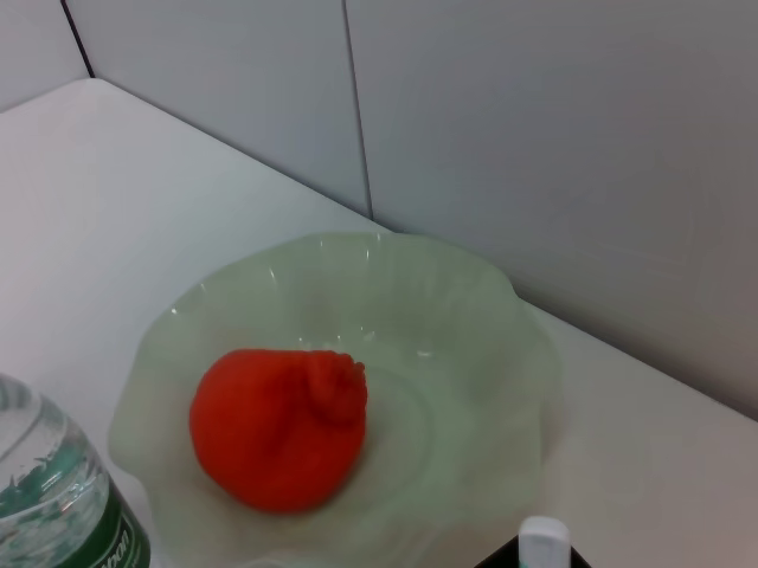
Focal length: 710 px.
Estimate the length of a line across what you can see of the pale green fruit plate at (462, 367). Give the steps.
True span ≈ 20.6 cm
Edge pixels: (120, 400), (544, 400)
Span in pixels = 544 − 120 = 424 px
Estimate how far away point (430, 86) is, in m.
0.41
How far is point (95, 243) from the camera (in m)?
0.55
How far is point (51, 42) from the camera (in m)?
0.71
